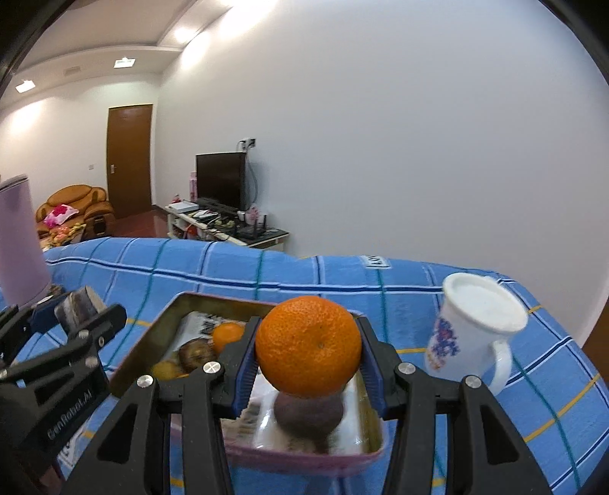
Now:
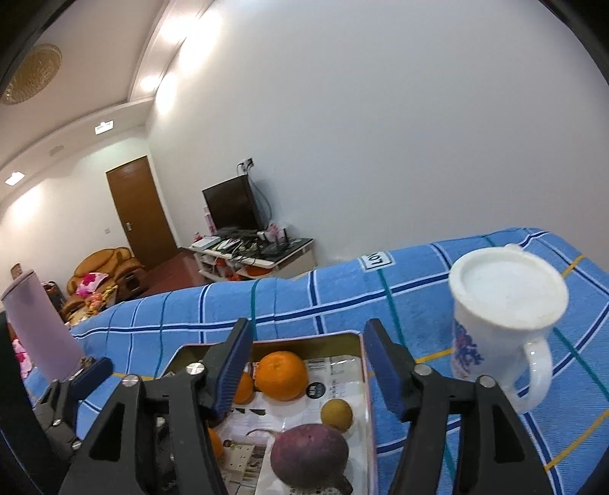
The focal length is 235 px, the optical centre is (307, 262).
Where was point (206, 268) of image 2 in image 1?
[175, 232]
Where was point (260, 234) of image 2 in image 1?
[240, 214]
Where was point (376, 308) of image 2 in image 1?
[371, 299]
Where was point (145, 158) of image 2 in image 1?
[150, 106]
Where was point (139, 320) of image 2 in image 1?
[128, 258]
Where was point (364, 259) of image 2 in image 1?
[364, 258]
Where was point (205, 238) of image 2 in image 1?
[184, 202]
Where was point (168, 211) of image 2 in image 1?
[153, 166]
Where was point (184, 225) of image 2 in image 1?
[165, 184]
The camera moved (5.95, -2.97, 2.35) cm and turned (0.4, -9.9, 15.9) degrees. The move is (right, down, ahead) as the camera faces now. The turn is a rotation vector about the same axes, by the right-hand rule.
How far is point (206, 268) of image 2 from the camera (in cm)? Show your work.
Match in image 1: (175, 232)
Lens distortion: too large to triangulate
Estimated depth ≈ 238.8 cm
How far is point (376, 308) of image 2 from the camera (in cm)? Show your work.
Match in image 1: (371, 299)
Lens distortion: small
Without the rotation = (371, 299) rotated by (-0.4, 9.9, -15.9) degrees = (426, 277)
Parallax in x = 426 - 376 = 50 px
Pixels from centre = 426 - 307 = 119 px
Depth = (focal length · move right - pixels from centre · move ahead) / parallax = (235 · 5.95 - 119 · 2.35) / 50 = (1398.25 - 279.65) / 50 = 1118.6 / 50 = 22.4 cm
